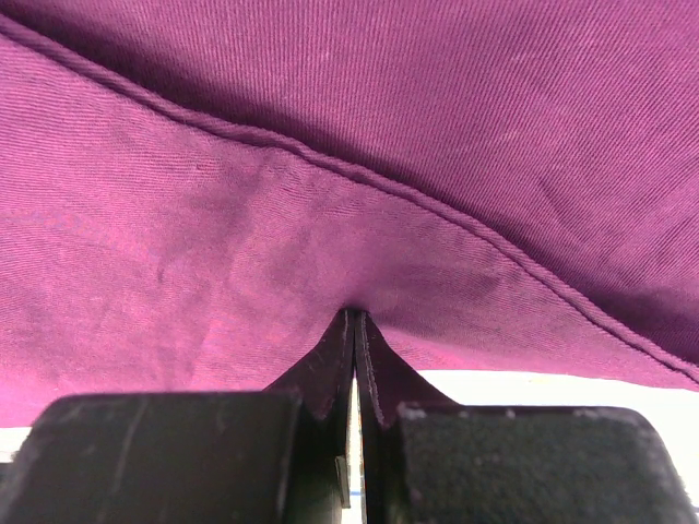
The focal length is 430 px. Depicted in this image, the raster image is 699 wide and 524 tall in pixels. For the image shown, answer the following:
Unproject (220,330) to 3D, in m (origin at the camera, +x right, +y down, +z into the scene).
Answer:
(-0.046, 0.020, 0.143)

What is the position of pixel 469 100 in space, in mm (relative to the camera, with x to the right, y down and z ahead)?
(20, -31, 79)

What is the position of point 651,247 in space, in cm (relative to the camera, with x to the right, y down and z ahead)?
(7.1, -0.5, 10.3)

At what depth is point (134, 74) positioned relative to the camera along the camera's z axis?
7.8cm

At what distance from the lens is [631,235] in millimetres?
101

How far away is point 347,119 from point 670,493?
0.242 ft

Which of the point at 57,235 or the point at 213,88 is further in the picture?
the point at 57,235

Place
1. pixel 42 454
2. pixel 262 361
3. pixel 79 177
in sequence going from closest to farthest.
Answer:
pixel 42 454
pixel 79 177
pixel 262 361

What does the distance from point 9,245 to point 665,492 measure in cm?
13.5

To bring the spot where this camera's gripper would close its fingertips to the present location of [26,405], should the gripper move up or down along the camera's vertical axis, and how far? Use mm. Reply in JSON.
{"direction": "down", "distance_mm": 35}

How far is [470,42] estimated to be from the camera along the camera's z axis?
0.072m

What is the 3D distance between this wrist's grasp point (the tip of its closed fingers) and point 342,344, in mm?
40

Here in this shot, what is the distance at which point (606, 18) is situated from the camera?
0.217 feet

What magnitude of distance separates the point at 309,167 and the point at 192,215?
3.2cm

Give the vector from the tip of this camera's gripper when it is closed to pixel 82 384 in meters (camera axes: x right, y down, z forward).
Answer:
(-0.100, 0.025, 0.007)

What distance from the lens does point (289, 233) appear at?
4.15 inches

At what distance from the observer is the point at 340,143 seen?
87 mm

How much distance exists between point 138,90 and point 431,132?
0.055 meters

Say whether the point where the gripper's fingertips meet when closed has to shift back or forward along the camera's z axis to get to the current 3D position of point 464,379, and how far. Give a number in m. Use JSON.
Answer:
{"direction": "forward", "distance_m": 0.028}

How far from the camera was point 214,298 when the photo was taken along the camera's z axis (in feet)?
0.425

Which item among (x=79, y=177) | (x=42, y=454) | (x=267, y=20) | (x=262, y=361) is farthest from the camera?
(x=262, y=361)

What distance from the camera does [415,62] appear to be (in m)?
0.075

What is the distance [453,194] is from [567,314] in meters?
0.048

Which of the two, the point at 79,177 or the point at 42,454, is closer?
the point at 42,454

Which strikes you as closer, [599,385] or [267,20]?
[267,20]

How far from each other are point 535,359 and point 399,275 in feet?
0.183

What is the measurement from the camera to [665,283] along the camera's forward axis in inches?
4.32
